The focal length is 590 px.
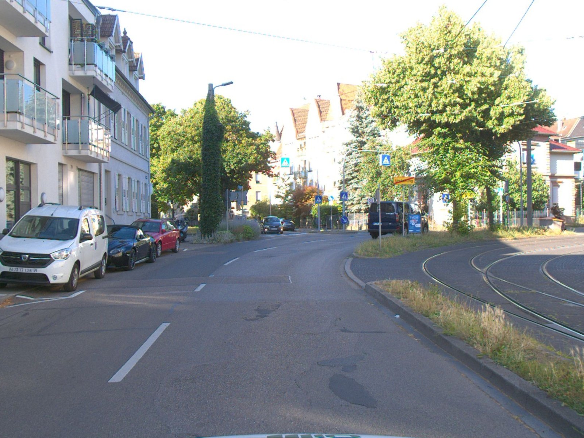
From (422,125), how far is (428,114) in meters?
1.73

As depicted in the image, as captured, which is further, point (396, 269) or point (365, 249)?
point (365, 249)

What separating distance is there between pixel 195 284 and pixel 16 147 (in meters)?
7.93

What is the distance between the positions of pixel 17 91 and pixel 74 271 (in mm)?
5890

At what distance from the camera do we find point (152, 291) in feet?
42.7

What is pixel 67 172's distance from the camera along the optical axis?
22.4m

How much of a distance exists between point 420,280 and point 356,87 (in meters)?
20.2

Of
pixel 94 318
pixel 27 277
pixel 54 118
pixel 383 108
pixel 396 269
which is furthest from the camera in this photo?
pixel 383 108

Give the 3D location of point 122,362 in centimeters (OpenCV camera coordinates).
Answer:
(-195, 157, 675)

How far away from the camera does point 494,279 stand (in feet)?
45.3

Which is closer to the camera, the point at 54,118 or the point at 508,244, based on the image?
the point at 54,118

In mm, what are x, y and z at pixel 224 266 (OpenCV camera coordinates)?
(-2066, 1405, 18058)

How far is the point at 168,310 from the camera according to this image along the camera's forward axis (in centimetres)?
1026

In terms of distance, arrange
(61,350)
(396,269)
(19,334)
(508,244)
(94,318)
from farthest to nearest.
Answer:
(508,244), (396,269), (94,318), (19,334), (61,350)

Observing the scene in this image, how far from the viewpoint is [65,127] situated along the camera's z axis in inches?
854

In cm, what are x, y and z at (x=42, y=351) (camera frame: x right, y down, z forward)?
(-318, 161, 747)

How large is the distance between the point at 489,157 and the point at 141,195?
21455 mm

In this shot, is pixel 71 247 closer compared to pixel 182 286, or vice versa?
pixel 71 247

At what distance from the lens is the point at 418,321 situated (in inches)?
334

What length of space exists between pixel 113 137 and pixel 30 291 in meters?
17.6

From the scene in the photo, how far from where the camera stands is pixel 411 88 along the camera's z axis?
29.8 m

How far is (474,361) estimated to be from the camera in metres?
6.33

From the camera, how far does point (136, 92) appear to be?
37.7 metres
